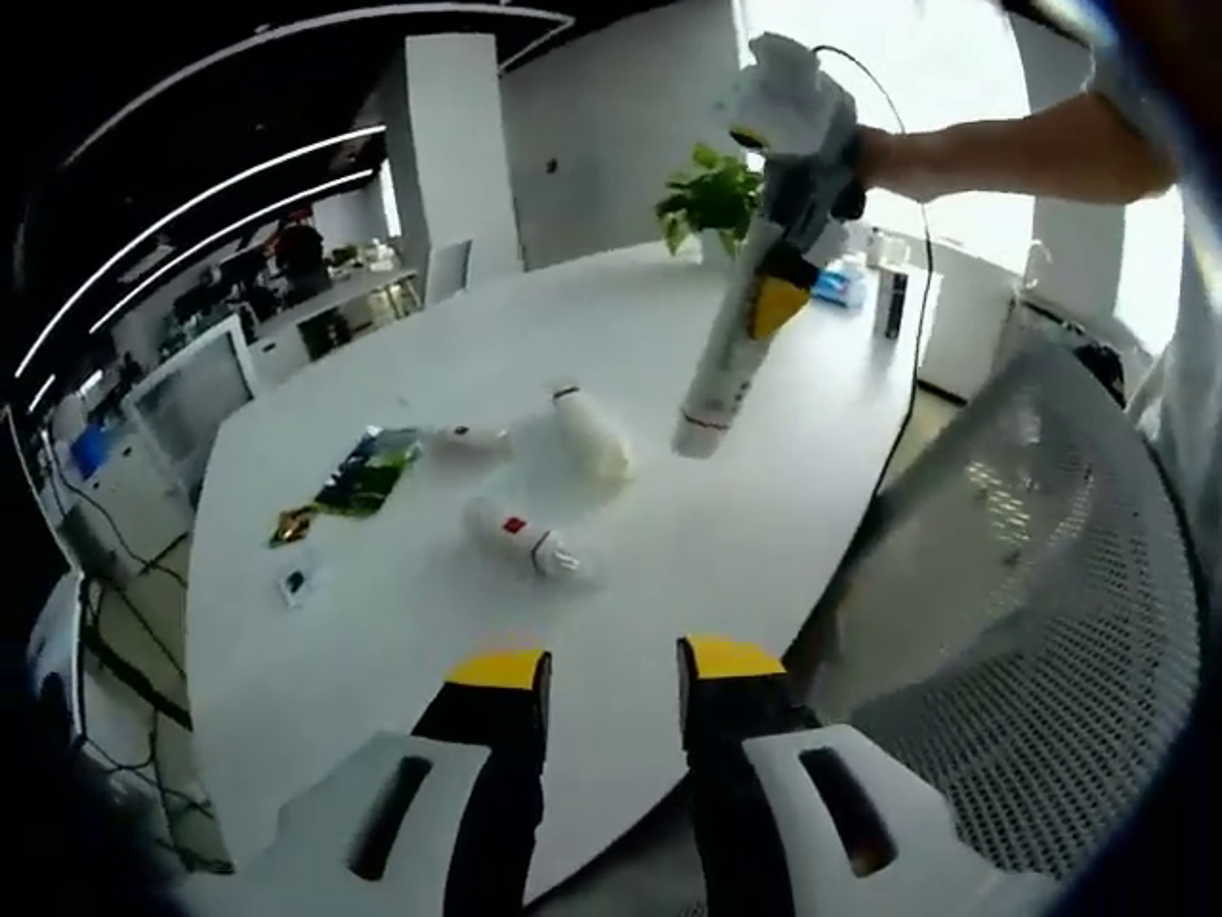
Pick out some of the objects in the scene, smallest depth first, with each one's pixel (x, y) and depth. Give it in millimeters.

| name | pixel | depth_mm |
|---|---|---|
| green potted plant | [715, 201] | 878 |
| gray mesh chair | [449, 266] | 1628 |

